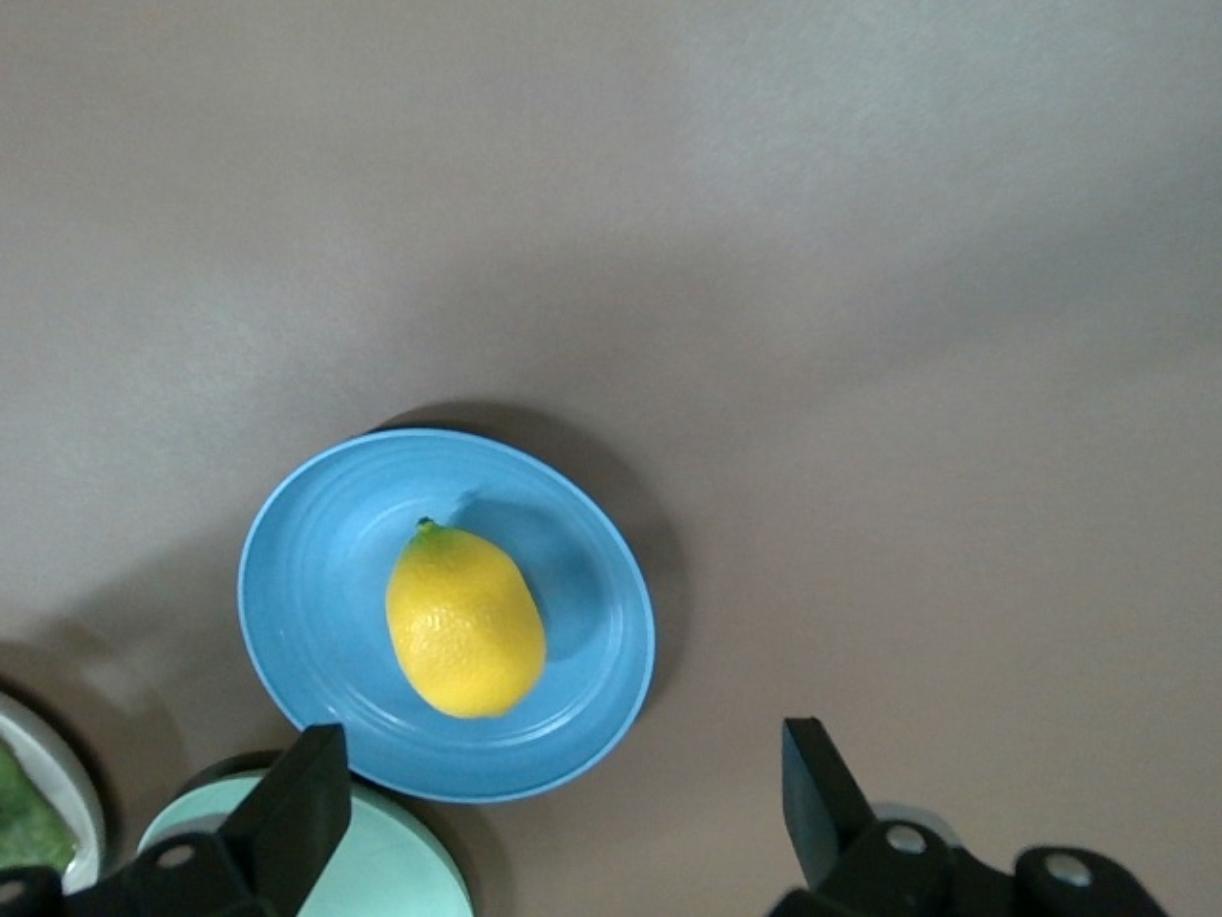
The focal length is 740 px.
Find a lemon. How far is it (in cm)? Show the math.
Position in the image: (464, 621)
Edge pixels: (389, 588), (543, 665)
Apparent size = √((543 − 389)² + (665 − 588)²) = 172 px
Physical size ≈ 7.4 cm
Distance from the camera = focal length × physical size / apparent size = 740 × 7.4 / 172 = 31.8 cm
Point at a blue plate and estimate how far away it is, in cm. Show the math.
Position in the image: (329, 535)
Edge pixels: (281, 485), (614, 744)
Apparent size = √((614 − 281)² + (744 − 485)²) = 422 px
Physical size ≈ 19.7 cm
Distance from the camera = focal length × physical size / apparent size = 740 × 19.7 / 422 = 34.5 cm
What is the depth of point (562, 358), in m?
0.33
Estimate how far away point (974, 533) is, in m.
0.33
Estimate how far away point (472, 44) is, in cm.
28.8
